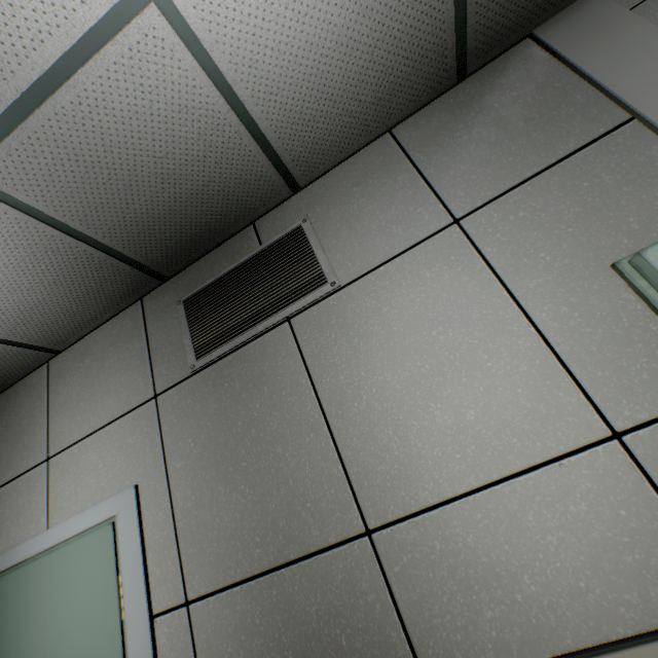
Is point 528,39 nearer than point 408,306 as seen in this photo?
No

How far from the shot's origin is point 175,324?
1.99 m

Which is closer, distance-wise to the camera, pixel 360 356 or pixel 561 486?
pixel 561 486

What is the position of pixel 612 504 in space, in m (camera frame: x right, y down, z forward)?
(0.89, 0.55, 1.03)

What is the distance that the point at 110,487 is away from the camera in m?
1.82

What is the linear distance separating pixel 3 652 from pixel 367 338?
2.57 meters

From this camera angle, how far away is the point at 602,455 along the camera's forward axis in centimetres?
107

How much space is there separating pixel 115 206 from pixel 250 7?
39.6 inches

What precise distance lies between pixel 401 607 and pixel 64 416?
2239 millimetres

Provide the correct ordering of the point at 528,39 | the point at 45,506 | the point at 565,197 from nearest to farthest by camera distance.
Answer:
the point at 565,197 < the point at 528,39 < the point at 45,506

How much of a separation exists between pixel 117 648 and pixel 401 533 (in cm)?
146

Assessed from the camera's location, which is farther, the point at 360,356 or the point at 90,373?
the point at 90,373

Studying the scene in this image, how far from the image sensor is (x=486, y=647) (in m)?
1.05

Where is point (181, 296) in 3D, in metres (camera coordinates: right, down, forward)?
(-0.91, -0.20, 2.04)

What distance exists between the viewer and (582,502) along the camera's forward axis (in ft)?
3.47

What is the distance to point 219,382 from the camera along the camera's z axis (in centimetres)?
174

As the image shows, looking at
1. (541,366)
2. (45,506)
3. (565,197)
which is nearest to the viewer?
(541,366)

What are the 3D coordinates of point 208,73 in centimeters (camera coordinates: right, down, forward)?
(-47, -99, 127)

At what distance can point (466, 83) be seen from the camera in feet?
5.51

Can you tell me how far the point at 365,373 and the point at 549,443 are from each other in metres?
0.71

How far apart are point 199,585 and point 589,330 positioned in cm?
191

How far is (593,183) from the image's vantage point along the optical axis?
4.32ft

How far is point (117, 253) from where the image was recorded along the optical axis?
181 centimetres
